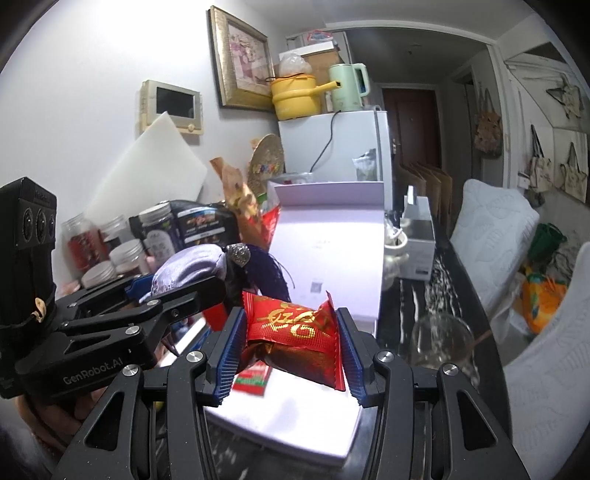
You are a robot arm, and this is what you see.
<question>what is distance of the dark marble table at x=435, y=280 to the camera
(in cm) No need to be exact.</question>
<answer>47 centimeters</answer>
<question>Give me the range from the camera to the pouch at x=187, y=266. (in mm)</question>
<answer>132 millimeters</answer>
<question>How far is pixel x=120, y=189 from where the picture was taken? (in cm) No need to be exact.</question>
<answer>38 centimeters</answer>
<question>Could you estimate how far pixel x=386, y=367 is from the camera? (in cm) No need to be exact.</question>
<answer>7 centimeters</answer>
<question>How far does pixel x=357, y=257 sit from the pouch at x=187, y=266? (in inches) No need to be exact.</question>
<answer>12 inches</answer>
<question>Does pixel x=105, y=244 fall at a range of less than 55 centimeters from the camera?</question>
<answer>Yes</answer>
